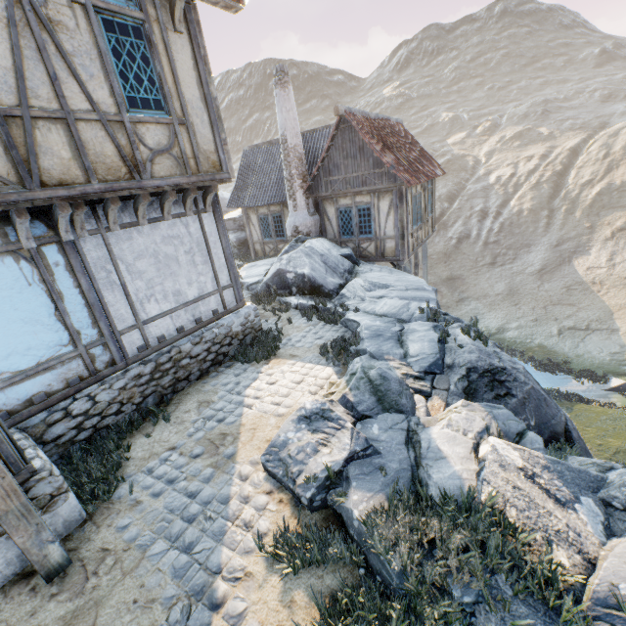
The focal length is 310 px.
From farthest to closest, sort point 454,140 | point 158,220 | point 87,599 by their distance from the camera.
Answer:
point 454,140 > point 158,220 > point 87,599

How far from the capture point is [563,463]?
12.2 feet

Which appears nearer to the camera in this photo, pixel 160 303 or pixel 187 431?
pixel 187 431

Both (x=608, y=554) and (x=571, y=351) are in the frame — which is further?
(x=571, y=351)

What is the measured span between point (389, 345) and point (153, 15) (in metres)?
7.17

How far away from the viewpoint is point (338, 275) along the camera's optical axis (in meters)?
11.2

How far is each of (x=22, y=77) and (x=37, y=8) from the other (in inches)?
36.6

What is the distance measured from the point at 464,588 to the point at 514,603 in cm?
39

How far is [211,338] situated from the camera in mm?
7203

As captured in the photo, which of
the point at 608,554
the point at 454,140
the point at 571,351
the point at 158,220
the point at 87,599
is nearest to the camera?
the point at 608,554

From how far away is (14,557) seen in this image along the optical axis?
11.9 feet

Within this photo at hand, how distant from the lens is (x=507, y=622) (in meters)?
2.61

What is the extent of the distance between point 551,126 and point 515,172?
48.9 ft

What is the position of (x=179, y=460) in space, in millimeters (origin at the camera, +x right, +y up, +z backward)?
(-2096, -2311, -4914)

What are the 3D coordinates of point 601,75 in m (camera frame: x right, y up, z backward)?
(54.96, 45.26, -59.72)

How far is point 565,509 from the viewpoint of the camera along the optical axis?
3295 millimetres

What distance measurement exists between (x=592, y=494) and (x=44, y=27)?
876 cm

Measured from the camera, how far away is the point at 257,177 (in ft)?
55.3

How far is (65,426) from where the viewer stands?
16.6ft

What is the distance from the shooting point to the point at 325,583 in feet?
10.2

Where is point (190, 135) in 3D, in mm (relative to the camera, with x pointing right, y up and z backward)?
(-2283, 3301, -5820)

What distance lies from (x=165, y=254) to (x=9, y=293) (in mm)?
2466
